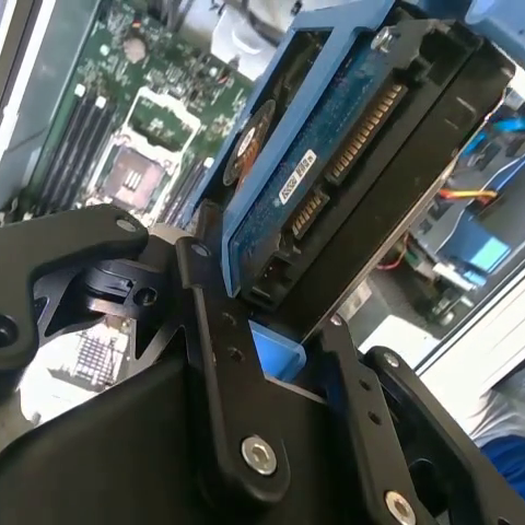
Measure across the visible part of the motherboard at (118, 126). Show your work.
True span ≈ 14.6 cm
Edges: (60, 100), (198, 161)
Span in the image = √((198 − 60)² + (161 − 100)²) = 151 px
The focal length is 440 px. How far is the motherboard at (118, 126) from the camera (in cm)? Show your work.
Depth = focal length × true span ÷ span in the image = 440 × 14.6 ÷ 151 = 42.5 cm
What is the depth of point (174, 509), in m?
0.061
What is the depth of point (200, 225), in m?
0.140
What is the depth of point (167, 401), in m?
0.077
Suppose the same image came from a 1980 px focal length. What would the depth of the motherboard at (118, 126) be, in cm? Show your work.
Depth = focal length × true span ÷ span in the image = 1980 × 14.6 ÷ 151 = 191.4 cm
